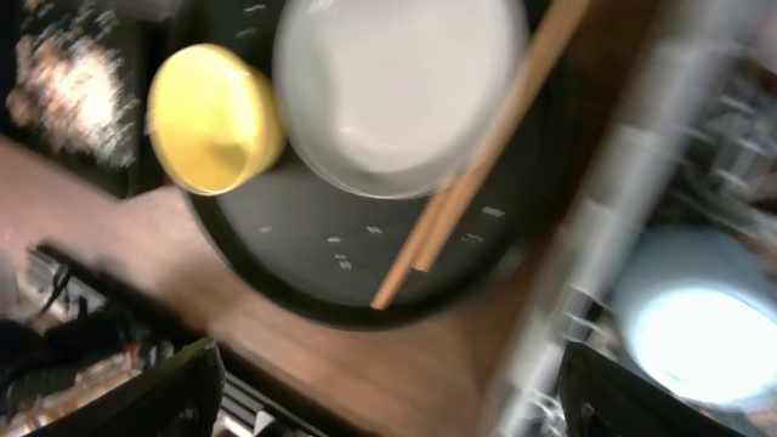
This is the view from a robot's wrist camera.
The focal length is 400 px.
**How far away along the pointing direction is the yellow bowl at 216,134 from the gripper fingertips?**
30.6 centimeters.

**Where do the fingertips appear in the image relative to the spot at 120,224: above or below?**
Below.

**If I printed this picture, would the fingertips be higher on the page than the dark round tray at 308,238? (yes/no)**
No.

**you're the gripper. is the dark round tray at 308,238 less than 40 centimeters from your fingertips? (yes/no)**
Yes.

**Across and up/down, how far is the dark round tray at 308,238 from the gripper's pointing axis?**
Left: 7.2 centimeters / down: 9.7 centimeters.

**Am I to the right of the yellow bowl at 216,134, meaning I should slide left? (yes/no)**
Yes.

